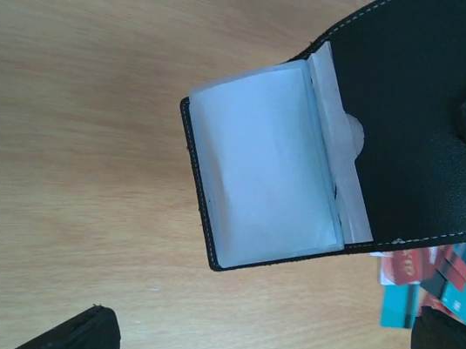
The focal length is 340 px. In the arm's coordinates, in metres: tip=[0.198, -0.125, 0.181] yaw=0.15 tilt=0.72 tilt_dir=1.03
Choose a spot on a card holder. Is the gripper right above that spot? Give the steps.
Card holder: at (414, 58)
Spot straight below the gripper: (149, 267)
Error right in the picture ≈ 0.066 m
Error up in the picture ≈ 0.096 m
Picture right, in the arm's axes = (cos(yaw), sin(yaw)) = (cos(0.15), sin(0.15)) = (0.989, 0.149)
Picture up, in the arm's axes = (-sin(yaw), cos(yaw)) = (-0.149, 0.989)
Move = error right · picture right + error up · picture up = 0.066 · (0.989, 0.149) + 0.096 · (-0.149, 0.989) = (0.051, 0.105) m
Target = tip + move = (0.198, -0.125) + (0.051, 0.105) = (0.249, -0.020) m
Distance to move = √(0.051² + 0.105²) = 0.117 m
Lined up (within 0.02 m)? 0.117 ≥ 0.02, so no
